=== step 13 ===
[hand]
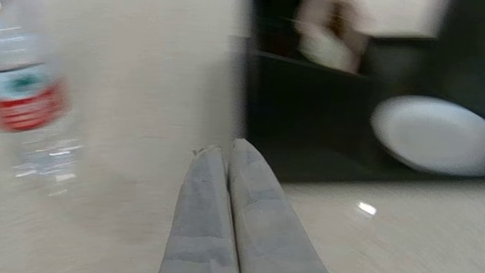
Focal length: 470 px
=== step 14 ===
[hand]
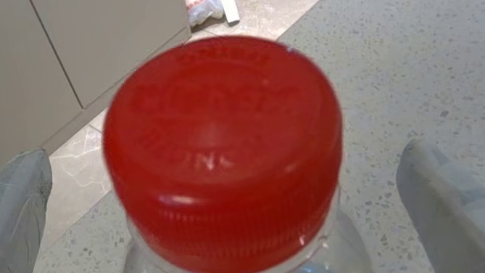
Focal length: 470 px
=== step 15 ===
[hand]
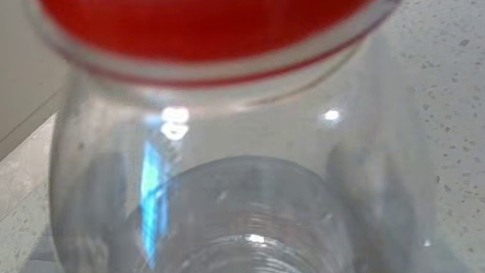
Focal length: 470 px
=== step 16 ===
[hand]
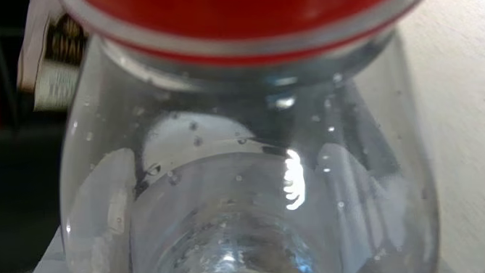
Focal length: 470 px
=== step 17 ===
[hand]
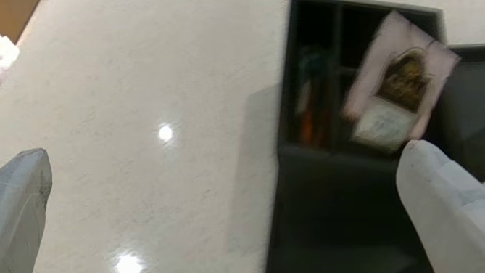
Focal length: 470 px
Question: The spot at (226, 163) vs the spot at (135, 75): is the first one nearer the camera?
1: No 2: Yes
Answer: 2: Yes

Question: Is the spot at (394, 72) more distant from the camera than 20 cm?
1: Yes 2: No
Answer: 1: Yes

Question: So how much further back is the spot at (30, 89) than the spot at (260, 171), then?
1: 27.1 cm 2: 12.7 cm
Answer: 2: 12.7 cm

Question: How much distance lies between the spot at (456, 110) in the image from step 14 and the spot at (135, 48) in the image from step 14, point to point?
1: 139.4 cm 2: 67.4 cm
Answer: 1: 139.4 cm

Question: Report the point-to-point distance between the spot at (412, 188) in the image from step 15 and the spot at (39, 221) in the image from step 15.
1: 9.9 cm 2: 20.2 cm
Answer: 2: 20.2 cm

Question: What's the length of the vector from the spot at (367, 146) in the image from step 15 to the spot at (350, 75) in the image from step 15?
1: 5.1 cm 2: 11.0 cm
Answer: 1: 5.1 cm

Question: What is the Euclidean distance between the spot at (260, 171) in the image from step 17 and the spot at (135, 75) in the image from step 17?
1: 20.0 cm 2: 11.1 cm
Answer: 1: 20.0 cm

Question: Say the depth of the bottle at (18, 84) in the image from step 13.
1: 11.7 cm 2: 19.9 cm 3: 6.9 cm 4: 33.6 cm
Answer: 4: 33.6 cm

